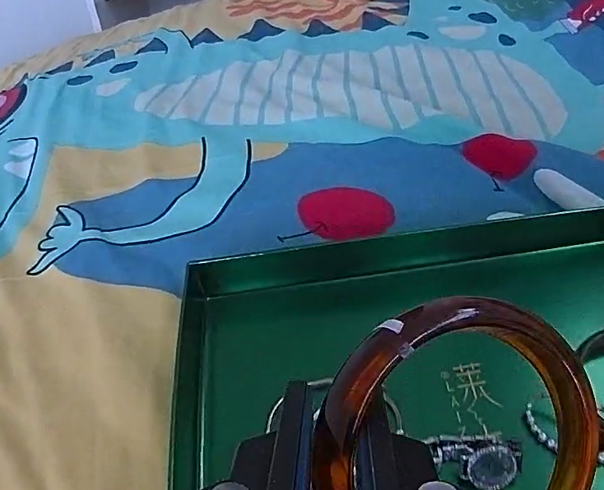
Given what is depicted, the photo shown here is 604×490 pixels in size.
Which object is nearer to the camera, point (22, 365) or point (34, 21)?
point (22, 365)

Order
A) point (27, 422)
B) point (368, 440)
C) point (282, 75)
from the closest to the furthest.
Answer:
point (368, 440) < point (27, 422) < point (282, 75)

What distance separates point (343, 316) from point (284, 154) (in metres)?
0.176

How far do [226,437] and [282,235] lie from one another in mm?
148

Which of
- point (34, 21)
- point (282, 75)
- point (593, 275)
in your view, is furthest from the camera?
point (34, 21)

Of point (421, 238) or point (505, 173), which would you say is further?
point (505, 173)

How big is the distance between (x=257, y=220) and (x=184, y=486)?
0.198m

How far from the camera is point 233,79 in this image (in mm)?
555

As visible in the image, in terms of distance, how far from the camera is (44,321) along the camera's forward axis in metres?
0.321

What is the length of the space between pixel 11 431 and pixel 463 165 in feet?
1.191

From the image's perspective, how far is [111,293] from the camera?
0.329 m

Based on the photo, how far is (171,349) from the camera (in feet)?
0.950

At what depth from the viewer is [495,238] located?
30.0 cm

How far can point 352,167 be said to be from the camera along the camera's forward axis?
0.391m

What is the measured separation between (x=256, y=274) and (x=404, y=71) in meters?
0.322

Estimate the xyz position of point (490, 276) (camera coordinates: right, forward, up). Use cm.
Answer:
(11.7, 30.0, -1.9)

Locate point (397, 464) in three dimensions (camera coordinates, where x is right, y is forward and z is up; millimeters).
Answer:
(17, 85, -40)

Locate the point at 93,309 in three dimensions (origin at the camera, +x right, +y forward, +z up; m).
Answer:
(-0.142, 0.321, -0.043)

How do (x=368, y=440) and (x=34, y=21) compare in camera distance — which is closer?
(x=368, y=440)

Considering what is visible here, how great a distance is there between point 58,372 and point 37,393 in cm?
2.0

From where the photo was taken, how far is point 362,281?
310 millimetres

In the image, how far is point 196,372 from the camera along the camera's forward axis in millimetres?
268

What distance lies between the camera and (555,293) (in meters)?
0.283
